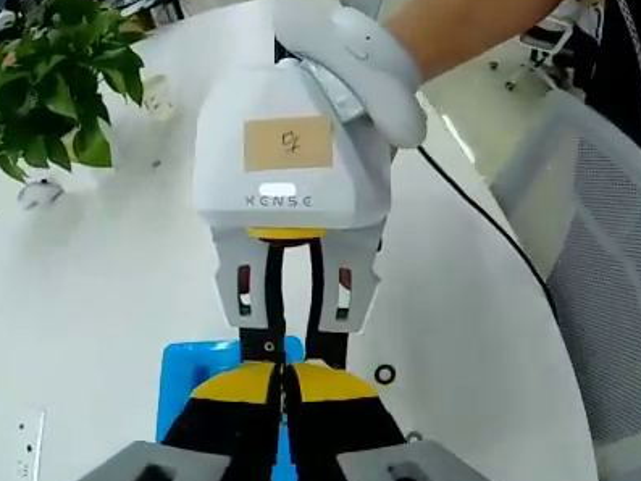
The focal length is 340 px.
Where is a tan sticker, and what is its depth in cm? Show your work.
Location: (291, 142)
Endpoints: (245, 145), (332, 141)
Span in pixels = √((332 − 245)² + (145 − 141)²) = 87 px
Actual span ≈ 2.5 cm
Depth = focal length × actual span / span in pixels = 340 × 2.5 / 87 = 9.8 cm
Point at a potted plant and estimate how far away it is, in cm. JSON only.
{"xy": [36, 110], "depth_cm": 36.3}
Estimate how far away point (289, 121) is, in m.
0.096
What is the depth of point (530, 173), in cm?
32.2
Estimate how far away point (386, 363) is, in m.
0.273
